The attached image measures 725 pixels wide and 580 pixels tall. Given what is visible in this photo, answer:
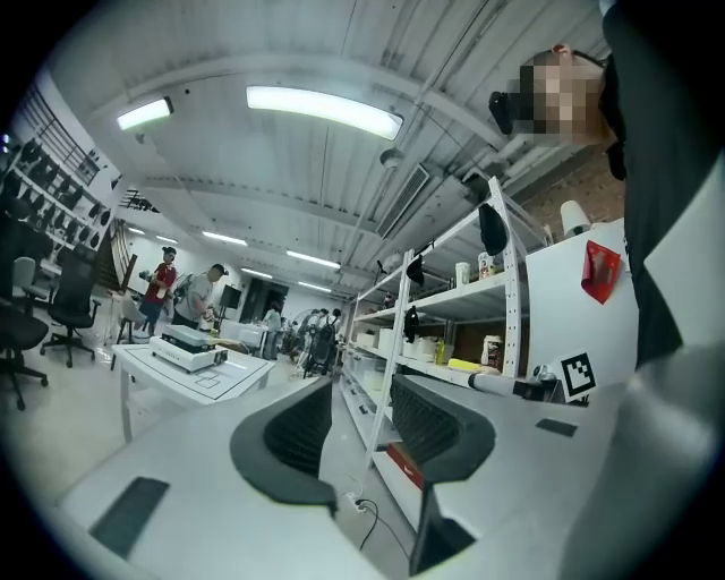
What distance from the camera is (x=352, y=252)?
12.548 ft

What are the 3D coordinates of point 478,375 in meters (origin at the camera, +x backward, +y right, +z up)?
(-0.212, 0.174, -0.126)

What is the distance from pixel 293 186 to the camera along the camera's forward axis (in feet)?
7.02

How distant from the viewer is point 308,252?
4262mm

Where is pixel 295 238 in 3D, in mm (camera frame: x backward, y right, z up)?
(-3655, -1527, 1217)

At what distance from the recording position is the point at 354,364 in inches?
89.66

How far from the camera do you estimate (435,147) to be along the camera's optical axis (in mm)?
1294

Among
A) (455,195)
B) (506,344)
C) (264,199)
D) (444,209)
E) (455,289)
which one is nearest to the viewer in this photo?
(506,344)

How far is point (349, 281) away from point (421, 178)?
4.11 meters

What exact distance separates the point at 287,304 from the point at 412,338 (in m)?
4.87

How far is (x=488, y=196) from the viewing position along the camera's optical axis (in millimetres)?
1346

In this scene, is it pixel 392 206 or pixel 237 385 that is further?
pixel 392 206

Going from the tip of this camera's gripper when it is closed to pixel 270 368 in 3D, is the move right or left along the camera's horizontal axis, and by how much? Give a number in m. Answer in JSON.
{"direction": "left", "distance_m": 0.628}

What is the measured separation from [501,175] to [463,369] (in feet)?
5.24

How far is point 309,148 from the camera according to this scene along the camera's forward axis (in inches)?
60.73

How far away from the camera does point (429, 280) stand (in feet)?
5.89

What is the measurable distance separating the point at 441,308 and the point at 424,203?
1220 millimetres

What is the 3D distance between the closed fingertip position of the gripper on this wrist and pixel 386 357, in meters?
1.46

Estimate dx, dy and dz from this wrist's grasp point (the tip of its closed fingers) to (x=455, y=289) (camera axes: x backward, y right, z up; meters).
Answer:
(-0.762, 0.509, 0.066)

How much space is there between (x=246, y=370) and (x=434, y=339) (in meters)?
1.23

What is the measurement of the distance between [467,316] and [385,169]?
175.7 cm

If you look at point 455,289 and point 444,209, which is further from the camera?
point 444,209

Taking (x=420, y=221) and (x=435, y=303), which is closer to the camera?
(x=435, y=303)

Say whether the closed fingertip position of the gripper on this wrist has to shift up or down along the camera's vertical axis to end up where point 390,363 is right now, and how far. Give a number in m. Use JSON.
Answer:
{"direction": "down", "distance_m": 0.554}

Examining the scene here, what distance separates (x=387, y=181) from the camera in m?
1.86

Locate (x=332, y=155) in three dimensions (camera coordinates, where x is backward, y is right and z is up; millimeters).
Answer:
(-1613, -333, 1536)

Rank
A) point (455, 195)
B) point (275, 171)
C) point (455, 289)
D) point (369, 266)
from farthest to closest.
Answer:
point (369, 266) > point (275, 171) > point (455, 195) > point (455, 289)
